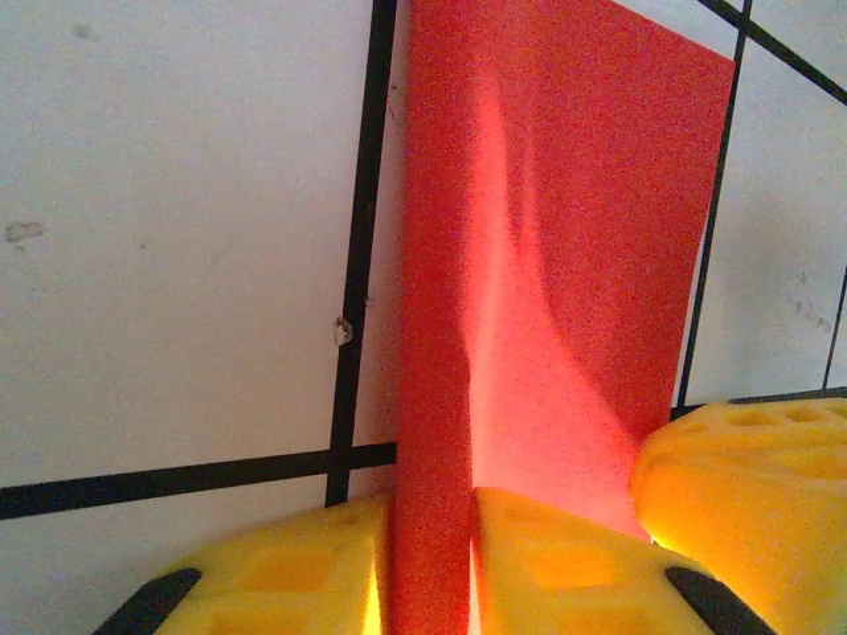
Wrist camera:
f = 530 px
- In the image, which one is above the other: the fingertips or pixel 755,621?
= the fingertips
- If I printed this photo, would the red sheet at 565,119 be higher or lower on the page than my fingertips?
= higher
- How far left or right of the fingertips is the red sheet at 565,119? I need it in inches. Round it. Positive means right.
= 1
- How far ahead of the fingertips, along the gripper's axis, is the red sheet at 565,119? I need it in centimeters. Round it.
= 4
